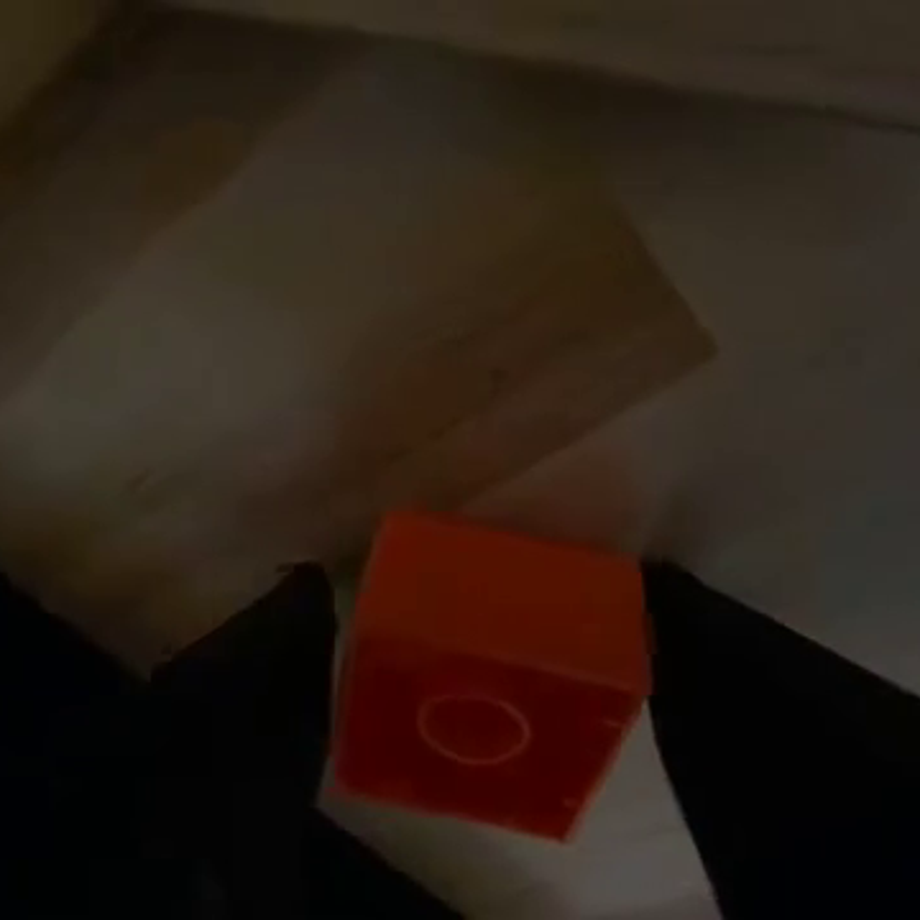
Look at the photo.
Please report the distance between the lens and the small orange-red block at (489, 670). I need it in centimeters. Roughly 8.8 centimeters
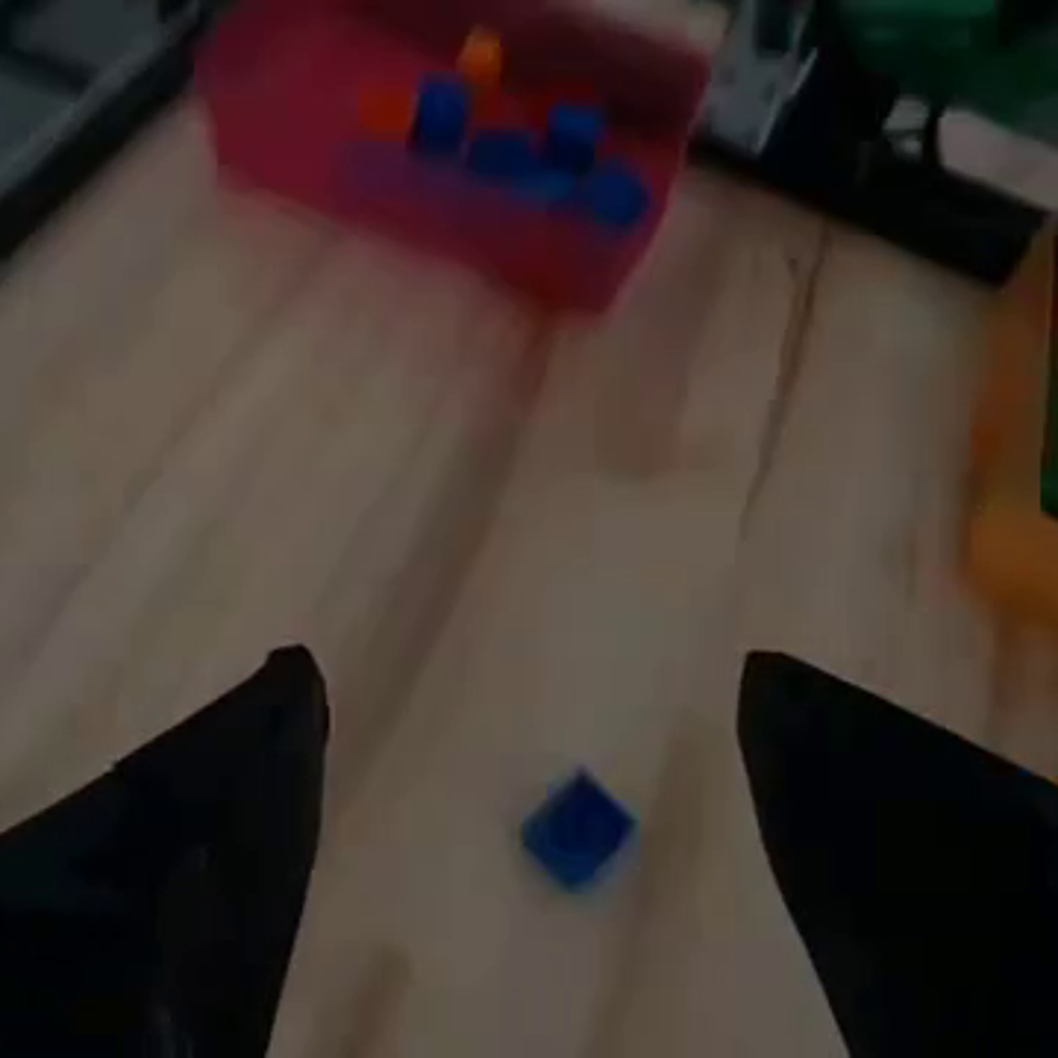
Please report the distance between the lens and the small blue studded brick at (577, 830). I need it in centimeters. Roughly 35.8 centimeters
